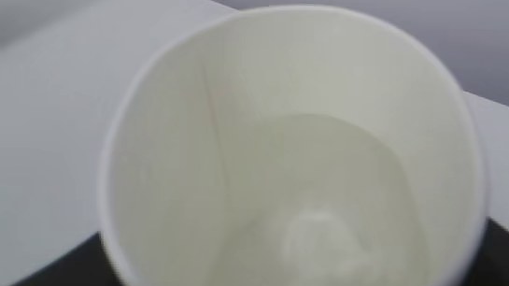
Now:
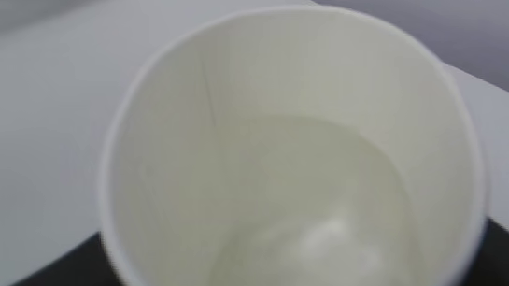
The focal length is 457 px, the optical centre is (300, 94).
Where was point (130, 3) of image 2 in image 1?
[54, 37]
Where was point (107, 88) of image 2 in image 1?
[38, 130]
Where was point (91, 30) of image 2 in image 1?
[17, 72]
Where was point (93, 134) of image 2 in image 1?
[28, 180]
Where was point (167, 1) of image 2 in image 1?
[92, 29]
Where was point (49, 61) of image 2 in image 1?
out of view
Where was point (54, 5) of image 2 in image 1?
out of view
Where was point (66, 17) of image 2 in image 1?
out of view
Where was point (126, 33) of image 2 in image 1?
[53, 69]
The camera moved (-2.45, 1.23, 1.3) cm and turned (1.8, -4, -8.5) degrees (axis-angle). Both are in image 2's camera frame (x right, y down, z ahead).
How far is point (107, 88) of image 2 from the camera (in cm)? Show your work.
Same point in image 1: (38, 130)
Lens distortion: small
With the camera's turn undone = (38, 130) rotated by (-1.8, 4, 8.5) degrees = (75, 107)
Shift in x = 75 - 107 = -32 px
Pixels from centre = 75 - 300 = -225 px
Depth = (focal length * move right - pixels from centre * move ahead) / shift = (457 * (-2.45) - (-225) * 1.3) / (-32) = (-1119.65 - (-292.5)) / (-32) = -827.15 / (-32) = 25.8 cm
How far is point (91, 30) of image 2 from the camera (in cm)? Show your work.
Same point in image 1: (17, 72)
Lens distortion: small
With the camera's turn undone = (17, 72) rotated by (-1.8, 4, 8.5) degrees = (65, 49)
Shift in x = 65 - 91 = -26 px
Pixels from centre = 65 - 300 = -235 px
Depth = (focal length * move right - pixels from centre * move ahead) / shift = (457 * (-2.45) - (-235) * 1.3) / (-26) = (-1119.65 - (-305.5)) / (-26) = -814.15 / (-26) = 31.3 cm
